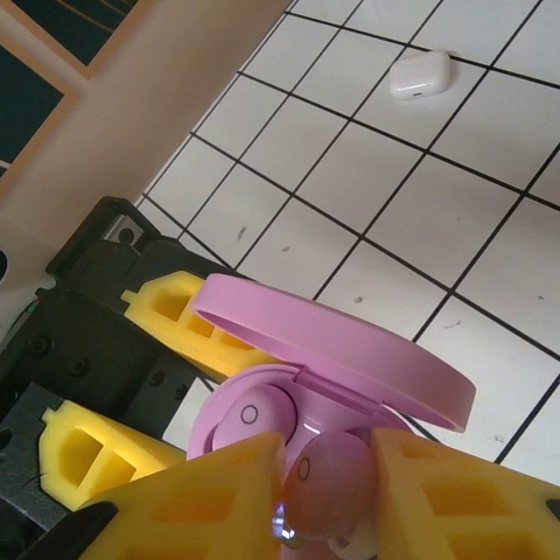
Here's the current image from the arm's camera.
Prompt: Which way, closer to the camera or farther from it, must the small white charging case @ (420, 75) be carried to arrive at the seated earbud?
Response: closer

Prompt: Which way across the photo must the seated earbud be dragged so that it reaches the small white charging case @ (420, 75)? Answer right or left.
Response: right

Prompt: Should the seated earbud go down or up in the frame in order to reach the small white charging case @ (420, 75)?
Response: up

